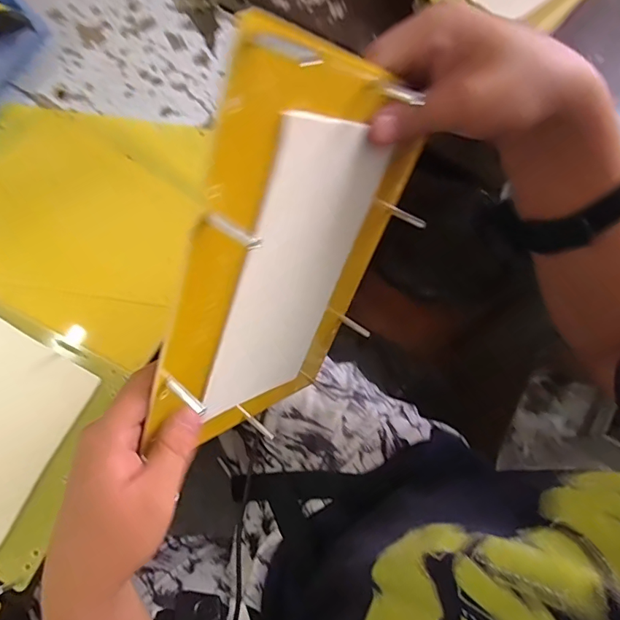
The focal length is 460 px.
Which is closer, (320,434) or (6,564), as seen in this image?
(6,564)

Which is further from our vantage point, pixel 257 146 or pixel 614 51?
pixel 614 51

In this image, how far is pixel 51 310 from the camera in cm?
41.2

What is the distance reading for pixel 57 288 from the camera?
1.387 ft

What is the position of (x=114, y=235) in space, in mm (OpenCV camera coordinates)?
(-195, -74, 451)

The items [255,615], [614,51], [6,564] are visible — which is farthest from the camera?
[614,51]

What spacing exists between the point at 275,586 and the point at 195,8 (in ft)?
1.699

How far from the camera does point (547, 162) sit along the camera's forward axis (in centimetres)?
30.2

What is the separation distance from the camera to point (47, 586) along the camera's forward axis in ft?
0.728

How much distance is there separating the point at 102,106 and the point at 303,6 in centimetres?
26.1

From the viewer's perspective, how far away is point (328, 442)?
507 millimetres

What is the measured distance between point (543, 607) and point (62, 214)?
0.488 meters

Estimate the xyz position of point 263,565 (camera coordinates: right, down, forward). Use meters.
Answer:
(-0.048, 0.265, 0.457)

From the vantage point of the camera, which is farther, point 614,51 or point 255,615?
point 614,51

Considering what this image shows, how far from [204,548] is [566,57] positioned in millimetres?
558

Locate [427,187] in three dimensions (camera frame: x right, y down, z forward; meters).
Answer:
(0.197, -0.206, 0.830)

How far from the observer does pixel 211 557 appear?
0.515 meters

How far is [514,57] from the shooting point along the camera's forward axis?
0.853 feet

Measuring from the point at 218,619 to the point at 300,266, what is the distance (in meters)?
0.225

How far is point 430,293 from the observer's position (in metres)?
0.993

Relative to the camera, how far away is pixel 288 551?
1.477 feet

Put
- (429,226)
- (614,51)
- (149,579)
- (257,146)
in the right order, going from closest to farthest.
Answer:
(257,146) → (149,579) → (614,51) → (429,226)

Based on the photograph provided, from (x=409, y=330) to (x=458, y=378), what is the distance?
0.166m
